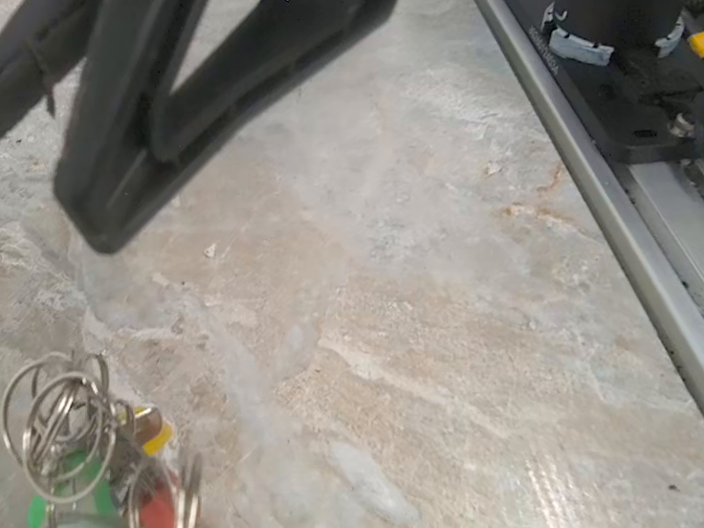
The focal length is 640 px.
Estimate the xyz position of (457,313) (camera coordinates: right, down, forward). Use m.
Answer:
(0.041, 0.019, 0.306)

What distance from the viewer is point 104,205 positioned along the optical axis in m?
0.07

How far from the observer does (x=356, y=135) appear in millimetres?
386

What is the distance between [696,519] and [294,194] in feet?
0.67

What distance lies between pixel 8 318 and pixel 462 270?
21.8cm

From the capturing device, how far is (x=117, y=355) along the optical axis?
0.913ft

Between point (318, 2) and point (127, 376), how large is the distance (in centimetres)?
20.3

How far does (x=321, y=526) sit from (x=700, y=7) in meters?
0.39

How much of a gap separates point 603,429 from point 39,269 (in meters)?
0.26

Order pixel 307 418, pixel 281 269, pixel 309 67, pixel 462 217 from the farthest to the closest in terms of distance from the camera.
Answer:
pixel 462 217
pixel 281 269
pixel 307 418
pixel 309 67

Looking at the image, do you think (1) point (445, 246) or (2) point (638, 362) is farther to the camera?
(1) point (445, 246)

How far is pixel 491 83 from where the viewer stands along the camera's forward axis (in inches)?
16.46

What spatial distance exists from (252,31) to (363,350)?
196 millimetres

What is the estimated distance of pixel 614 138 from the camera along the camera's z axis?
0.37m

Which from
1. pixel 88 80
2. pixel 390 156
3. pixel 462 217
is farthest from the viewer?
pixel 390 156

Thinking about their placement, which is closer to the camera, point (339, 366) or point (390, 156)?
point (339, 366)

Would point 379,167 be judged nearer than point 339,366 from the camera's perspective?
No

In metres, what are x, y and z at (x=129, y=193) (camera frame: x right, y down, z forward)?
(-0.029, -0.009, 0.080)

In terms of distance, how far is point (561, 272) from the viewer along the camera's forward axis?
0.33 meters

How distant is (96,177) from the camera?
2.78 inches

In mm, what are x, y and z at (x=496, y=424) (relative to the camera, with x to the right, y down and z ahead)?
(50, 56, 273)

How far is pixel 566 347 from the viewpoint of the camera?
0.978 feet

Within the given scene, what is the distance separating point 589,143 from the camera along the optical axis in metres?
0.38
